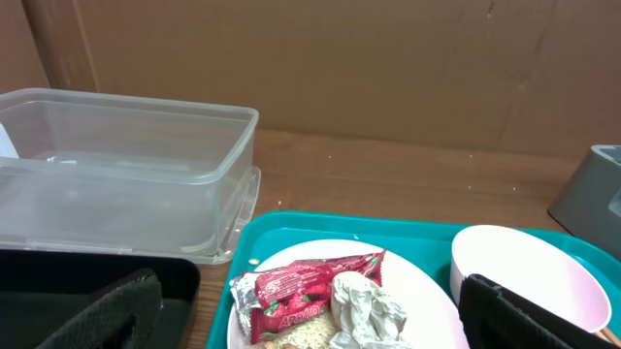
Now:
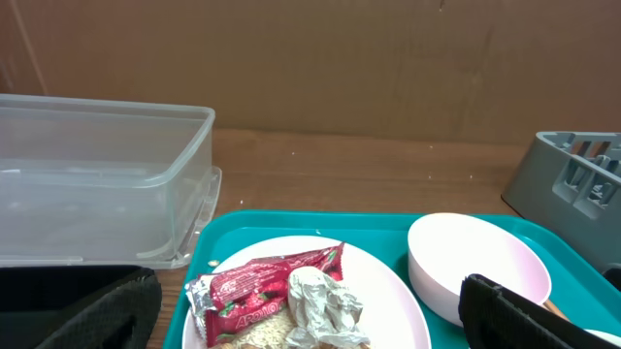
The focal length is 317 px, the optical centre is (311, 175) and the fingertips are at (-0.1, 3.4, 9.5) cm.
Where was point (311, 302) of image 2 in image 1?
[357, 308]
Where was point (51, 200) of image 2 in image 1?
[108, 191]
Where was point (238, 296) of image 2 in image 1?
[282, 296]
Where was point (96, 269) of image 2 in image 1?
[140, 260]
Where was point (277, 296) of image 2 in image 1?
[319, 299]
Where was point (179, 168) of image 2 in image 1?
[227, 167]
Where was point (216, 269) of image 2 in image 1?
[259, 268]
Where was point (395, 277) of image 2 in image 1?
[437, 288]
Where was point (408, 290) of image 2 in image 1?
[451, 301]
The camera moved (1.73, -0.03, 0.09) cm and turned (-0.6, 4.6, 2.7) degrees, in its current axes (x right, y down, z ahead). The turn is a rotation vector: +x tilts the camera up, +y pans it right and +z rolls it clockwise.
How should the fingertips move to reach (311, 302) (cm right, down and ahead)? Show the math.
In image 1: (357, 308)
Lens distortion: small
Without the rotation = (357, 308) rotated by (0.6, -4.6, -2.7) degrees = (337, 301)
Parallax in x = 337 − 311 = 26 px
Pixels from centre = 337 − 311 = 26 px
Depth = (focal length × move right − pixels from centre × move ahead) / parallax = (317 × 1.73 − 26 × 0.09) / 26 = (548.41 − 2.34) / 26 = 546.07 / 26 = 21.0 cm
Right of the camera = (x − centre x) × depth / focal length = (311 − 311) × 21.0 / 317 = 0.0 cm
Down from the camera = (y − centre y) × depth / focal length = (302 − 175) × 21.0 / 317 = 8.4 cm
From the fingertips = (right, down, depth) − fingertips = (0.0, 8.4, 21.0) − (-0.1, 3.4, 9.5) = (0.1, 5.0, 11.5) cm
If I closed now, would that point be between the fingertips? no
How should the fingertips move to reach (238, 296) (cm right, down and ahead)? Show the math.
In image 1: (282, 296)
Lens distortion: small
Without the rotation = (282, 296) rotated by (0.6, -4.6, -2.7) degrees = (262, 295)
Parallax in x = 262 − 238 = 24 px
Pixels from centre = 262 − 311 = -49 px
Depth = (focal length × move right − pixels from centre × move ahead) / parallax = (317 × 1.73 − (-49) × 0.09) / 24 = (548.41 − (-4.41)) / 24 = 552.82 / 24 = 23.0 cm
Right of the camera = (x − centre x) × depth / focal length = (238 − 311) × 23.0 / 317 = -5.3 cm
Down from the camera = (y − centre y) × depth / focal length = (296 − 175) × 23.0 / 317 = 8.8 cm
From the fingertips = (right, down, depth) − fingertips = (-5.3, 8.8, 23.0) − (-0.1, 3.4, 9.5) = (-5.2, 5.4, 13.5) cm
If I closed now, would that point be between the fingertips? no
